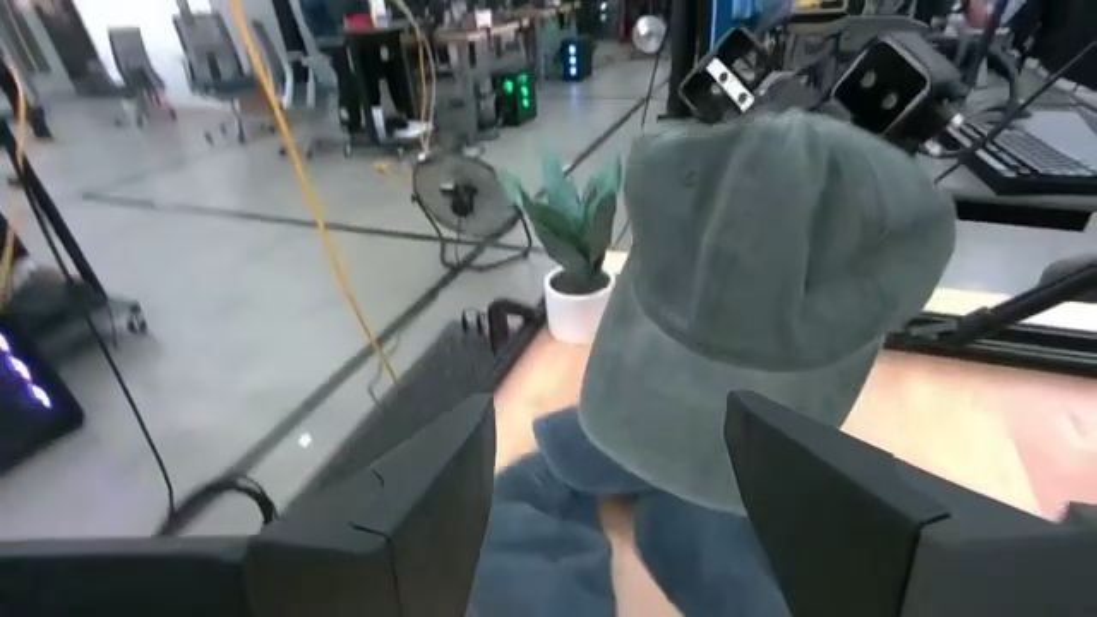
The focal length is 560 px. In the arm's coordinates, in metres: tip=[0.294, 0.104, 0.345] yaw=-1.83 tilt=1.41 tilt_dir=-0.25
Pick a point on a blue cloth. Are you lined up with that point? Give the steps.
Blue cloth: pixel (542, 571)
Where the gripper would land if lowered straight down: below the image
Error right in the image ≈ -0.037 m
Error up in the image ≈ 0.170 m
Image right, in the arm's axes = (cos(yaw), sin(yaw)) = (cos(-1.83), sin(-1.83)) = (-0.256, -0.967)
Image up, in the arm's axes = (-sin(yaw), cos(yaw)) = (0.967, -0.256)
Move = error right × image right + error up × image up = -0.037 × (-0.256, -0.967) + 0.170 × (0.967, -0.256) = (0.174, -0.008) m
New position = tip + move = (0.294, 0.104) + (0.174, -0.008) = (0.468, 0.096) m
Length of the move = √(0.174² + (-0.008)²) = 0.174 m
Lined up (within 0.02 m)? 0.174 ≥ 0.02, so no
